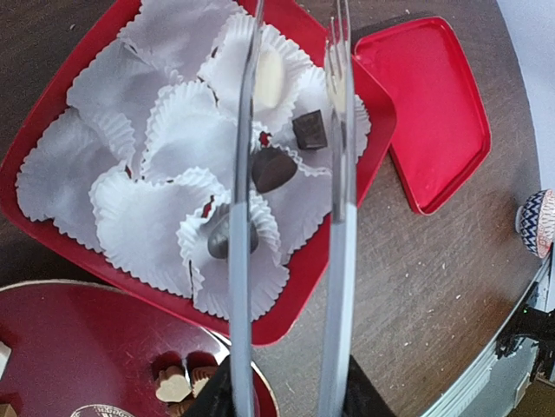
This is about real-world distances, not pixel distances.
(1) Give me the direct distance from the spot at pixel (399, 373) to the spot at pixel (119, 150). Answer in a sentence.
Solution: It's about 0.363 metres.
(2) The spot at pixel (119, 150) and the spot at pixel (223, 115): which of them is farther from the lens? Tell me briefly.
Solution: the spot at pixel (223, 115)
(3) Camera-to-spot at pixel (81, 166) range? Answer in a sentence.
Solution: Its depth is about 0.136 metres.
